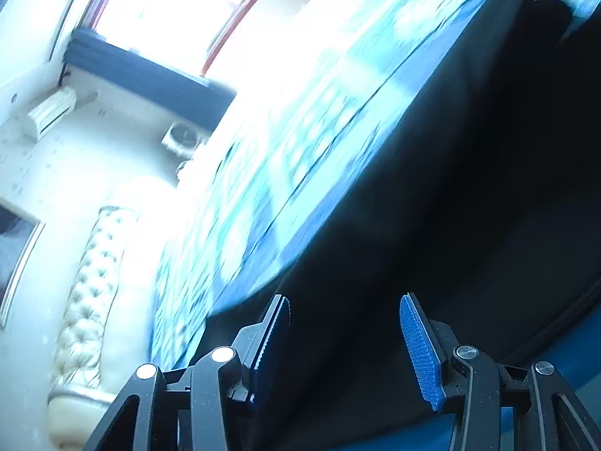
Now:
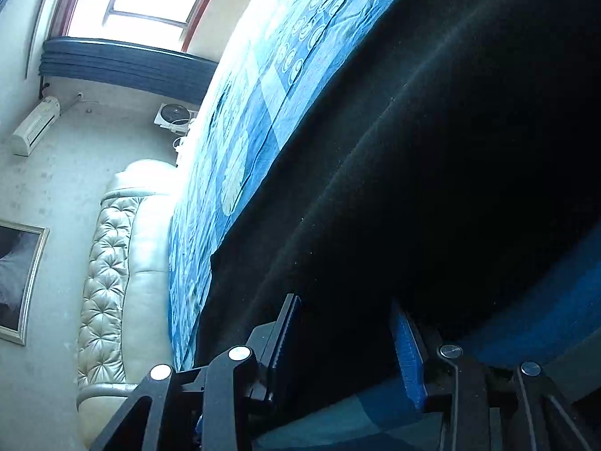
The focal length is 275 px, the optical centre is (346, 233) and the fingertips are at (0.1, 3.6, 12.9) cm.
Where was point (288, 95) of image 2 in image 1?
[291, 198]
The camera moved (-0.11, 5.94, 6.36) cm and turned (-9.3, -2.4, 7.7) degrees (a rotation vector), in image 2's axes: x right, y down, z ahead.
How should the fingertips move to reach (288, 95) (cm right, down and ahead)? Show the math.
Same point in image 1: (291, 198)
Lens distortion: too large to triangulate
Estimated depth: about 27.0 cm
Right of the camera: about -6.3 cm
Down from the camera: about -15.1 cm
From the fingertips = (right, down, depth) - fingertips = (-6.3, -15.1, 27.0) - (0.1, 3.6, 12.9) = (-6.4, -18.7, 14.1) cm
Would closing now pinch that exact spot? no
